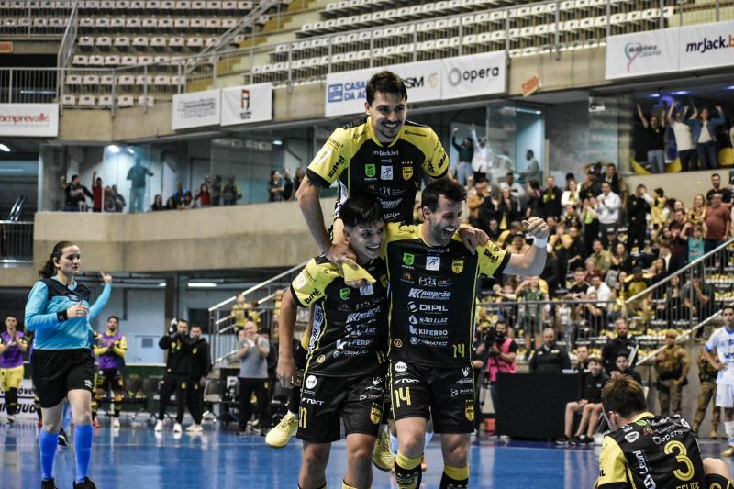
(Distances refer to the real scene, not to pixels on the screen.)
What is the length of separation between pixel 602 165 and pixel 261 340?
11.4 meters

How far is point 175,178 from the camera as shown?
40156 mm

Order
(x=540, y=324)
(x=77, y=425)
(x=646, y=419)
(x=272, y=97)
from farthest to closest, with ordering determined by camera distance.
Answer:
(x=272, y=97) > (x=540, y=324) > (x=77, y=425) > (x=646, y=419)

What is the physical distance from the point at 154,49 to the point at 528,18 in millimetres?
15069

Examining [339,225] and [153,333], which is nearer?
[339,225]

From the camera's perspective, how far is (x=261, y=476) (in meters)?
14.1

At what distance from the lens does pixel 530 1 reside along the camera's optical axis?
109ft

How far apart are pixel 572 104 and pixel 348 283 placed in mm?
25549

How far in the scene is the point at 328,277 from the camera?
8195mm

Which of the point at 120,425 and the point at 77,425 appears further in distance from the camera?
the point at 120,425

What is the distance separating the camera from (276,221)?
3638cm

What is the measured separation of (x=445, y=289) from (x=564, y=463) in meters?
8.99

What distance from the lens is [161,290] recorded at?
43.1 metres

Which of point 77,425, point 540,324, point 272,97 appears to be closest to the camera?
point 77,425

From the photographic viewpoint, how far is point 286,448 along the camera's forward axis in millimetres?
19047

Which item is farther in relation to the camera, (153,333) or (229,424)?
(153,333)

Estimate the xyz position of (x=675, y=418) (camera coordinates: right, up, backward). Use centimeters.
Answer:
(190, -107, -737)

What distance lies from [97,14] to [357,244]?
118 ft

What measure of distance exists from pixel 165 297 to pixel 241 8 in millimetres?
10375

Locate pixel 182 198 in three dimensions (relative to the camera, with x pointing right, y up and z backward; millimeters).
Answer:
(-6049, 1501, -39219)

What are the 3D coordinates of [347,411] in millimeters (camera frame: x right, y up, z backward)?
(-134, -1133, -8133)

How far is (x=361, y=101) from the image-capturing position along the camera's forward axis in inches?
1309

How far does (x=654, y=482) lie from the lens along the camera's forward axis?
7031 millimetres
